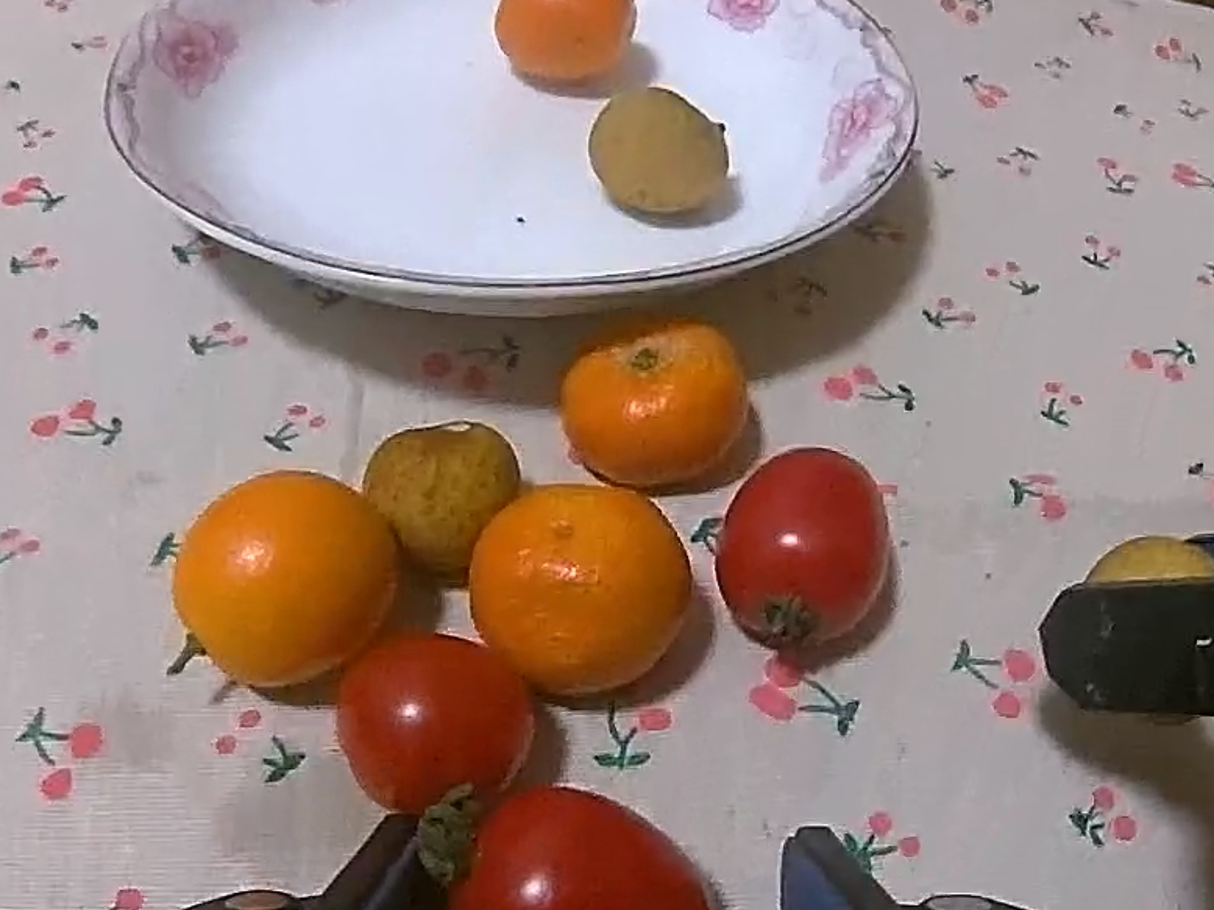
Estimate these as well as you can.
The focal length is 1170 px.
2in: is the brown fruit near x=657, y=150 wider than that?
no
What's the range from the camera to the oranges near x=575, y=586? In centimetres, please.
17.2cm
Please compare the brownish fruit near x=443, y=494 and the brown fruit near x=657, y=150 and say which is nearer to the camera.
the brownish fruit
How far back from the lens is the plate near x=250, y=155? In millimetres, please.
250mm
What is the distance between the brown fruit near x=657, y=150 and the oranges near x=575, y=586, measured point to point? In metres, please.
0.114m
